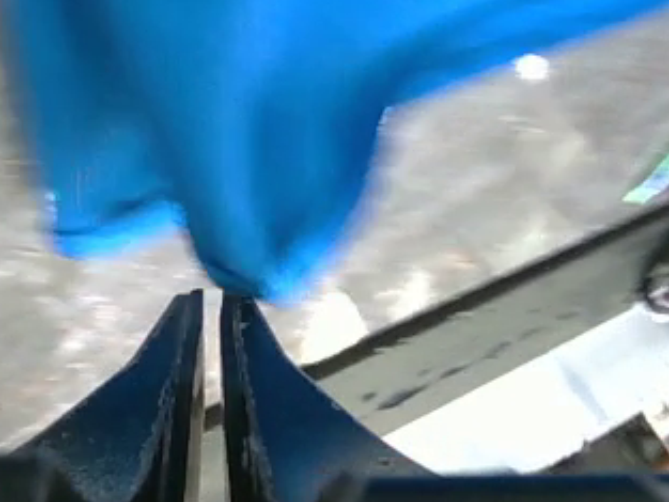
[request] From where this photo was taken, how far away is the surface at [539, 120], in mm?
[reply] 272 mm.
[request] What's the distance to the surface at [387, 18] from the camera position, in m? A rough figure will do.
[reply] 0.18 m.
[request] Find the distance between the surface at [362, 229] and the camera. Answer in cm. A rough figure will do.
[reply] 26 cm.
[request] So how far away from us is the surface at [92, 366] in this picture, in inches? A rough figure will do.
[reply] 9 in.
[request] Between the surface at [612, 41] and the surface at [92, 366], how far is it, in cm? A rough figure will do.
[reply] 18 cm.
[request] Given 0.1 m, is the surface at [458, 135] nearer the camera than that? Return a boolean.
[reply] False
